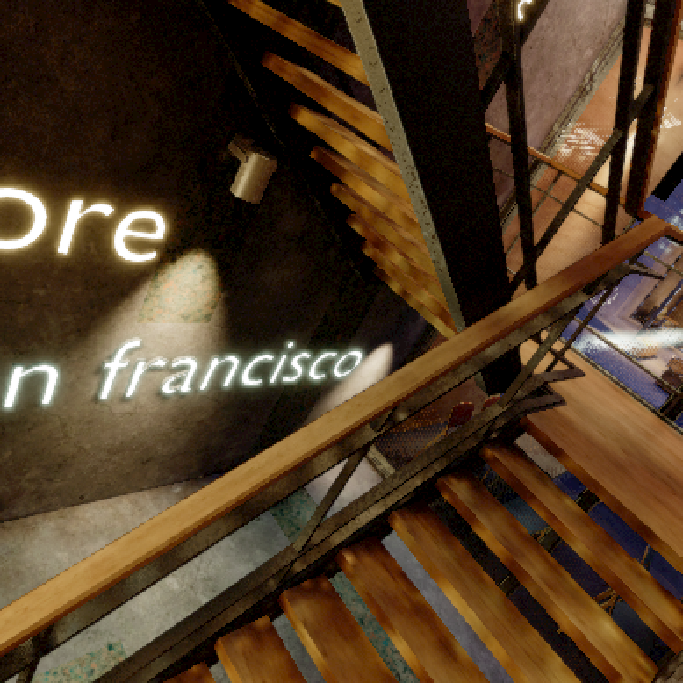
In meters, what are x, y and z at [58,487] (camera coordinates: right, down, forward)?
(-1.87, 0.95, 3.73)

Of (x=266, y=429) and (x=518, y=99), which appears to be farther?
(x=266, y=429)

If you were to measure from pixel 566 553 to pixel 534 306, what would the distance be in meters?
5.12

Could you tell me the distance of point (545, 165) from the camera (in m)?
4.77

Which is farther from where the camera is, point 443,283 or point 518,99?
point 443,283

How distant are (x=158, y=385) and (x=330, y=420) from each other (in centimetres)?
220

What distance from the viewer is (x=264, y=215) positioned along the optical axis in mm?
3295

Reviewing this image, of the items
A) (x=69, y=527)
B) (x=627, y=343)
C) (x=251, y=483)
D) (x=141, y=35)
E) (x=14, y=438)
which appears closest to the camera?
(x=251, y=483)

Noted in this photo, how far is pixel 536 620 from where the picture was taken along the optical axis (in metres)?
5.22

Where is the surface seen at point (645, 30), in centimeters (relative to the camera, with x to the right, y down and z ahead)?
(246, -253, 449)

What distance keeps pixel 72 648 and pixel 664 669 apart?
298 cm

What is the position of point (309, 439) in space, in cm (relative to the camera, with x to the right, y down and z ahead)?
(-10, 30, 177)

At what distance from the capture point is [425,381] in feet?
6.34

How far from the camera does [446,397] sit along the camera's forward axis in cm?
697

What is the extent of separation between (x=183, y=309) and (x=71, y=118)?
1.32m

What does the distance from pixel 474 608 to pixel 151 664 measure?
1.30 metres

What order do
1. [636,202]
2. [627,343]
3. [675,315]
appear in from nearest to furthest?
1. [636,202]
2. [627,343]
3. [675,315]

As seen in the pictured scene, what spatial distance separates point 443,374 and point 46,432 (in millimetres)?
2562

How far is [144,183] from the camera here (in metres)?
2.70

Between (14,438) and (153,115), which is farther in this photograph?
(14,438)

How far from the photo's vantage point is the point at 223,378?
405 centimetres

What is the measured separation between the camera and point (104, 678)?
2031mm

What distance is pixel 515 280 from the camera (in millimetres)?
2716
